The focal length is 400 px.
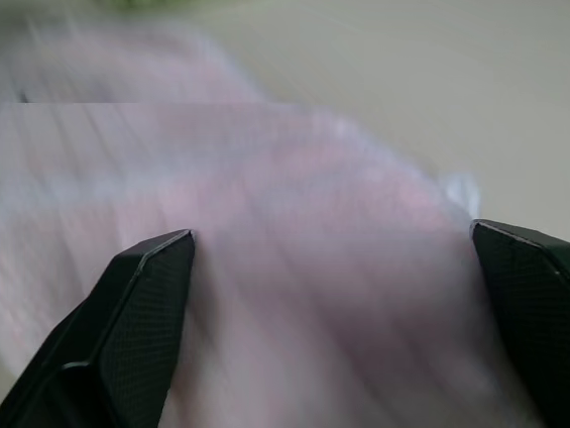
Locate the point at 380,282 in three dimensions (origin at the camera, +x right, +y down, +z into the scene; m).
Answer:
(0.022, 0.015, 0.090)

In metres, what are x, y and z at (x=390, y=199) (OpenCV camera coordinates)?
(0.028, -0.004, 0.105)

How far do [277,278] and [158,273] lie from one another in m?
0.028

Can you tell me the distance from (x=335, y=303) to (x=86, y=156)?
0.099 metres

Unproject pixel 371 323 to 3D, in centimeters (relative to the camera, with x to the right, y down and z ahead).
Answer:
(1.8, 2.3, 8.4)

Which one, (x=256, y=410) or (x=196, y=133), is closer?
(x=256, y=410)

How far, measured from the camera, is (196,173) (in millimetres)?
122

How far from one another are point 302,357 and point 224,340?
18mm

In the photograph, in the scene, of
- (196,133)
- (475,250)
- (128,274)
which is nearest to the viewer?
(128,274)

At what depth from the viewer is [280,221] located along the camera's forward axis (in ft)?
0.338

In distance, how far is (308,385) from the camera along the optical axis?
0.255 feet

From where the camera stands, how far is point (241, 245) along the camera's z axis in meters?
0.100

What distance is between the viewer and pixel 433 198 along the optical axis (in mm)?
109

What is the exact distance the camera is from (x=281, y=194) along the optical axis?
0.110 m

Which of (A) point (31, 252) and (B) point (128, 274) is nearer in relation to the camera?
(B) point (128, 274)

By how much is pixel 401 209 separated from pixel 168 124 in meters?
0.091

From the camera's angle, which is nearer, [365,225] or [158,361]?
[158,361]

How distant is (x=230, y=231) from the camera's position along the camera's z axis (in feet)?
0.340

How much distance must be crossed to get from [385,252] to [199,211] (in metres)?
0.051

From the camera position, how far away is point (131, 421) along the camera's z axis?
0.063 metres

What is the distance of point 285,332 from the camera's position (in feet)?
0.280

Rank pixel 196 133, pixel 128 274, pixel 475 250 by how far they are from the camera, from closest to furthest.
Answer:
1. pixel 128 274
2. pixel 475 250
3. pixel 196 133
